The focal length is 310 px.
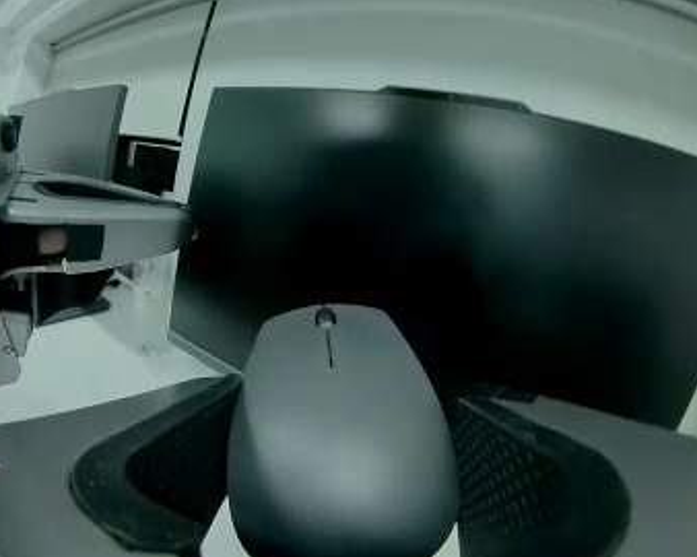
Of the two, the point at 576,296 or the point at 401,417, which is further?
the point at 576,296

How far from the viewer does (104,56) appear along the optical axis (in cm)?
105.2

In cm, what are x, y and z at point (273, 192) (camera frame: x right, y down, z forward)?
(-7.1, -7.9, 28.0)

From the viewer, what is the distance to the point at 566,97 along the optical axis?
538 millimetres

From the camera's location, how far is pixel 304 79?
731 millimetres

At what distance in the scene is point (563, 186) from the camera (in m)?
0.195

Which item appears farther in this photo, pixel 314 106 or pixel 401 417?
pixel 314 106

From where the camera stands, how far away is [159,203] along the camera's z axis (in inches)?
6.46

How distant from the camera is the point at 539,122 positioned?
19.3cm

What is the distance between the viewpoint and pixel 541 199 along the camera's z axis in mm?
202

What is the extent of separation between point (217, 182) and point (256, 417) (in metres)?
0.287

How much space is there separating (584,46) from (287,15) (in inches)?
31.81

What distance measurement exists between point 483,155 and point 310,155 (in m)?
0.147

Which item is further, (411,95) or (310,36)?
(310,36)

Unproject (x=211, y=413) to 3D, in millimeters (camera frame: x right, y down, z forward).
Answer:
(-33, 34, 72)

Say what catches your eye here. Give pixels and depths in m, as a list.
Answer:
- dark grey computer mouse [341,440]: 0.070 m

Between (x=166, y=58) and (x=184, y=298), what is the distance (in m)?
1.135

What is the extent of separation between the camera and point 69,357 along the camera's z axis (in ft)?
1.329
